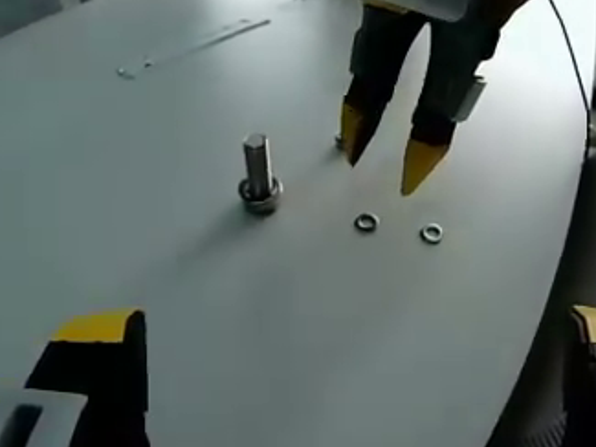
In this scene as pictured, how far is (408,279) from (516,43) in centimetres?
60.2

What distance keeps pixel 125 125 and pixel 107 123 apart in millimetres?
29

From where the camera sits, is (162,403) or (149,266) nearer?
(162,403)

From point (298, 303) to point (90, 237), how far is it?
18.5cm

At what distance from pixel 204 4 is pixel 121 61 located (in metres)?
0.30

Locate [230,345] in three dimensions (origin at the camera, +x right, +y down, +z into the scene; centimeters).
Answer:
(-4.5, 8.0, 24.3)

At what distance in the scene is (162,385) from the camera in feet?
0.73

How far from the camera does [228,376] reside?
22.9 centimetres

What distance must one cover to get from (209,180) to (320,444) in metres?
0.24

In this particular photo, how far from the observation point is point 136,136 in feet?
1.31

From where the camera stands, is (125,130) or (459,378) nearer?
(459,378)

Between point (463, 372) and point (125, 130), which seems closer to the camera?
point (463, 372)

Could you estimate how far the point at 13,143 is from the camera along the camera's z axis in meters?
0.40

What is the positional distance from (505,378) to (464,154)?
237 mm

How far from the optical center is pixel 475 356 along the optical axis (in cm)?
22.9

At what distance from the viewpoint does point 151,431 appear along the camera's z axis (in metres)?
0.20

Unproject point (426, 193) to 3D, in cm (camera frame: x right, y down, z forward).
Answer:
(11.4, -2.5, 33.3)

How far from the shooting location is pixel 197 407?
8.41 inches

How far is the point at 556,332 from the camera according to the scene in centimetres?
23.1

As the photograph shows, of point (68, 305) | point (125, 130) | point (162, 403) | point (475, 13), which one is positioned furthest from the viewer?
point (125, 130)

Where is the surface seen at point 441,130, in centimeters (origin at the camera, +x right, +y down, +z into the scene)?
(9.0, -5.7, 22.8)

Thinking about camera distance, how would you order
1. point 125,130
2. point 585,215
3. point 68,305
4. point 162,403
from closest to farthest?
1. point 162,403
2. point 68,305
3. point 585,215
4. point 125,130

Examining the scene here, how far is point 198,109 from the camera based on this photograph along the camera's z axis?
43.4 centimetres
